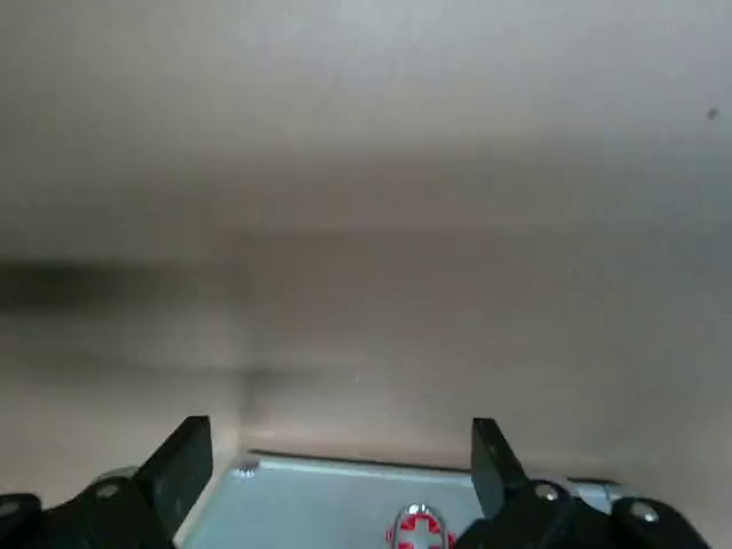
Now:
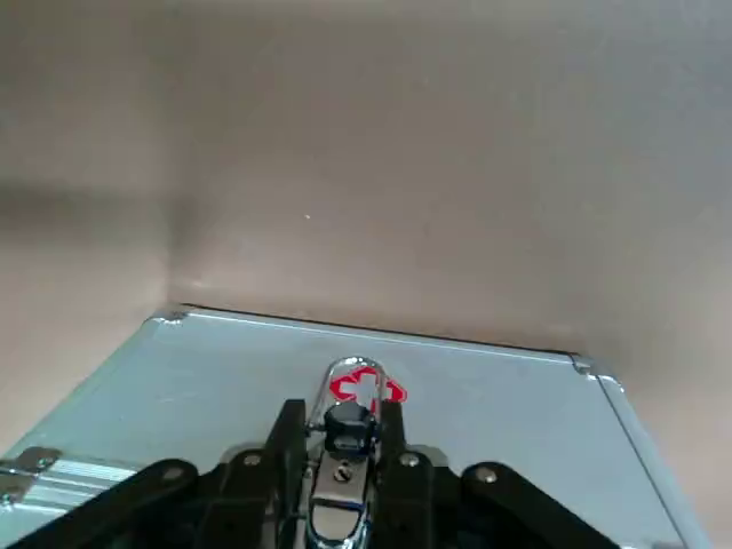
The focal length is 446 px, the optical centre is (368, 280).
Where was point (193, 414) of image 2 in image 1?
out of view
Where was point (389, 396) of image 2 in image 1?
[445, 546]
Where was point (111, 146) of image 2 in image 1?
[193, 331]
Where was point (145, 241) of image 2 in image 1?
[221, 401]
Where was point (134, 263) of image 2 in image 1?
[211, 419]
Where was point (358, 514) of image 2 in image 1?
out of view
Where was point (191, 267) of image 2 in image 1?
[260, 420]
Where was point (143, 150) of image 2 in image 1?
[219, 332]
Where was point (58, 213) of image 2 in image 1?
[148, 382]
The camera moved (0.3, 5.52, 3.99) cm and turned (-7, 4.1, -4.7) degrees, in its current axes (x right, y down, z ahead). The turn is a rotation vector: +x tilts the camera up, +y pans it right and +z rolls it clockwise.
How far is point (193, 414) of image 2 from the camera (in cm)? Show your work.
In image 1: out of view, so can't triangulate
Depth ≈ 17.4 cm
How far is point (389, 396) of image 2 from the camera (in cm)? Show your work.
In image 1: (445, 546)
Lens distortion: small
Without the rotation = (445, 546) rotated by (7, -4.1, 4.7) degrees = (390, 479)
Parallax in y = 479 - 396 = 83 px
Pixels from centre = 479 - 280 = 199 px
Depth = (focal length × move down - pixels from centre × move ahead) / parallax = (446 × 5.52 - 199 × 3.99) / 83 = (2461.92 - 794.01) / 83 = 1667.91 / 83 = 20.1 cm
